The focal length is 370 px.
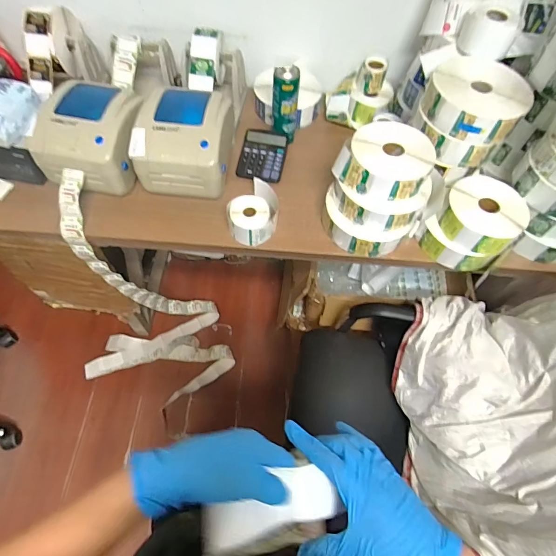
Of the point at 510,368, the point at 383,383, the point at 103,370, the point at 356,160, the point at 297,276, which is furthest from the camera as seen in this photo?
the point at 103,370

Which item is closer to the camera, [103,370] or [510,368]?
[510,368]

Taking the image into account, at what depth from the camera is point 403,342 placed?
3.166ft

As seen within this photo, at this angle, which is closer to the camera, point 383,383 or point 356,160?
point 356,160

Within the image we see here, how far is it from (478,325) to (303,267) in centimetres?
54.7

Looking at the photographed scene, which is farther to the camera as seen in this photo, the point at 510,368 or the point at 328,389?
the point at 328,389

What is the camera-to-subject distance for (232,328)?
59.99 inches

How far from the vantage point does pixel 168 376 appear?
142.3 cm

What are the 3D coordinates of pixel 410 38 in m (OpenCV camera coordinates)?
(0.348, -0.625, 0.961)

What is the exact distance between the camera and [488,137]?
74.9cm

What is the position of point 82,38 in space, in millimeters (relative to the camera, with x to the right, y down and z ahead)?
(-530, -650, 998)

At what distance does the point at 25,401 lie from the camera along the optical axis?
53.63 inches

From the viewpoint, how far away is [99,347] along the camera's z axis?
144.3cm

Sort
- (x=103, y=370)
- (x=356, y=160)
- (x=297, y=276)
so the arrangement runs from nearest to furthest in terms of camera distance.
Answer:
(x=356, y=160) → (x=297, y=276) → (x=103, y=370)

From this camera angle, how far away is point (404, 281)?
4.090 feet

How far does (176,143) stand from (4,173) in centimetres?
48.5

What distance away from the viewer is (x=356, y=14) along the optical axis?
3.241 ft

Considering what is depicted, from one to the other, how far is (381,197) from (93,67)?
87.8 cm

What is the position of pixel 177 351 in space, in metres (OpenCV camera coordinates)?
(-0.397, 0.292, 1.456)

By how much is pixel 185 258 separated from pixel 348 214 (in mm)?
1044

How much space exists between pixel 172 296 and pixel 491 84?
1.355m

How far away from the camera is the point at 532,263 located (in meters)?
0.871

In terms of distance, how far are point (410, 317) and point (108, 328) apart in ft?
3.750
